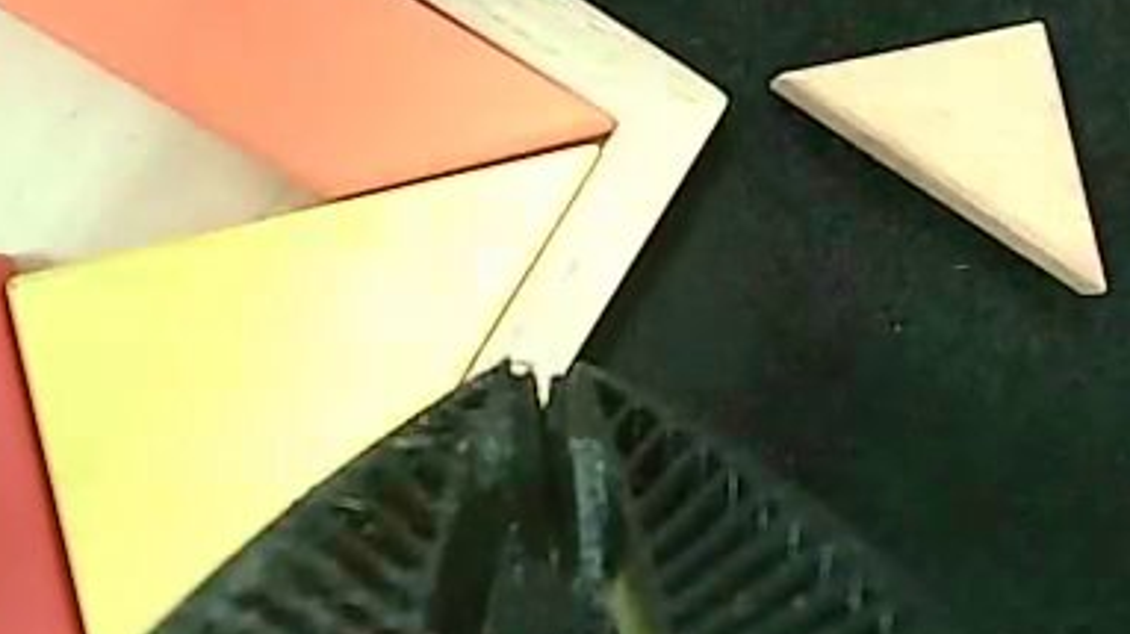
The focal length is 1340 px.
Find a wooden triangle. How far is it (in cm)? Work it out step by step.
Location: (963, 145)
Edges: (933, 194), (1043, 30)
Apparent span = √((1043 − 933)² + (194 − 30)²) = 197 px
True span ≈ 2.5 cm
Distance from the camera = focal length × true span ÷ apparent span = 1340 × 2.5 ÷ 197 = 17.0 cm
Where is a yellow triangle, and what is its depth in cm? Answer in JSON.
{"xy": [284, 367], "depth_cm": 15.6}
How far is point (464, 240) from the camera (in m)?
0.162
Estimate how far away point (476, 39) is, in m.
0.162
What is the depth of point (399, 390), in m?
0.159
